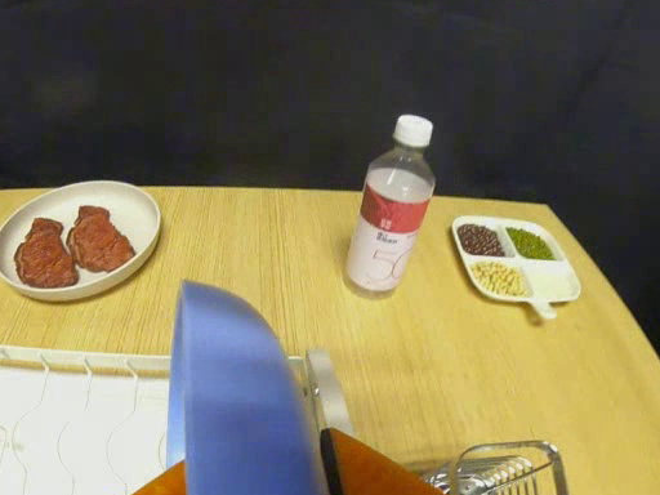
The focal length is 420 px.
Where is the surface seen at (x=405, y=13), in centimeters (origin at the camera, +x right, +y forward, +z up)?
(10.2, 44.1, 33.1)

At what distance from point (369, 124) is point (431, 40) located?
159mm

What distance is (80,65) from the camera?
1.447ft

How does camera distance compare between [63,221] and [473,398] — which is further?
[63,221]

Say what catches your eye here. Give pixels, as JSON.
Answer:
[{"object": "small wire basket", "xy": [507, 485]}]

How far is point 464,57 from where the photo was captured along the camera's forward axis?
1.597 ft

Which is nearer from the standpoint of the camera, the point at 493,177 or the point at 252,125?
the point at 252,125

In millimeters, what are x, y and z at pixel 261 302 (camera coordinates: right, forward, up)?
(-62, 377, -57)

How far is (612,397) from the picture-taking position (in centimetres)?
32.7

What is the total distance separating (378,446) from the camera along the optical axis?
0.280 metres

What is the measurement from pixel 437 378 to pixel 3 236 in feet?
1.550

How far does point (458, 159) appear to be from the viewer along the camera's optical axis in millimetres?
599

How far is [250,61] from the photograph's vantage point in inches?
18.64

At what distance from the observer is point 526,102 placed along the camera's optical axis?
53.5 cm

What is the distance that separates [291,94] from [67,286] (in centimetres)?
37.5

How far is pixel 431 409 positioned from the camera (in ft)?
1.016

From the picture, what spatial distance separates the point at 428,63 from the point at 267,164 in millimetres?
274

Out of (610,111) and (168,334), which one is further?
(610,111)
